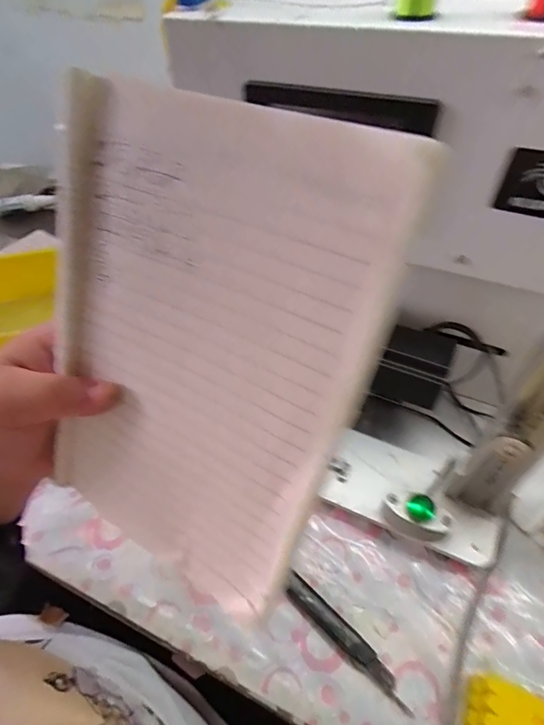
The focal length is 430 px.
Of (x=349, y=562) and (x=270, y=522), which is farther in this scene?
(x=349, y=562)

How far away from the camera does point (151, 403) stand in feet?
0.642

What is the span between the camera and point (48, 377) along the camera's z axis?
20.3cm

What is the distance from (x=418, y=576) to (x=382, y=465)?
10.0 cm

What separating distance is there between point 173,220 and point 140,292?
0.122 ft

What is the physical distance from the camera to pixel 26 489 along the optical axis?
242mm

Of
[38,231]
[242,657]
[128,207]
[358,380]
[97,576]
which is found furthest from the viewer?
[38,231]

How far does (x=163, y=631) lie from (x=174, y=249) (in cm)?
33.2

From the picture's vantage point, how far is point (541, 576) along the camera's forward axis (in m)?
0.382

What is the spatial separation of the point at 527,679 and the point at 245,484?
31.6 cm

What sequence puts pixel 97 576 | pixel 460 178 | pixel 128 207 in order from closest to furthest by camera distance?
pixel 128 207, pixel 460 178, pixel 97 576

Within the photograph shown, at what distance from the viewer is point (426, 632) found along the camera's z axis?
0.354 metres

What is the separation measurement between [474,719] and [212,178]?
0.391 meters

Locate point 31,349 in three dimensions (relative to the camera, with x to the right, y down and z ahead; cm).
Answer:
(-12.1, -0.7, 20.9)

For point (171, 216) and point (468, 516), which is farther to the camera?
point (468, 516)

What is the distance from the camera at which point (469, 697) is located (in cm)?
31.9

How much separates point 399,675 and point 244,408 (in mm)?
300

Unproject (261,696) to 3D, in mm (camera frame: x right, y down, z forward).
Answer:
(-9, 254, 326)

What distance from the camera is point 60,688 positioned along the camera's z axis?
23.9cm

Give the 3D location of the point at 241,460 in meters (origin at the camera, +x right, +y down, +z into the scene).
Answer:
(-0.013, 0.040, 0.177)

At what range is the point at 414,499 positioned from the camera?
374 millimetres

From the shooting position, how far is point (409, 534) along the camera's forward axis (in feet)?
1.280
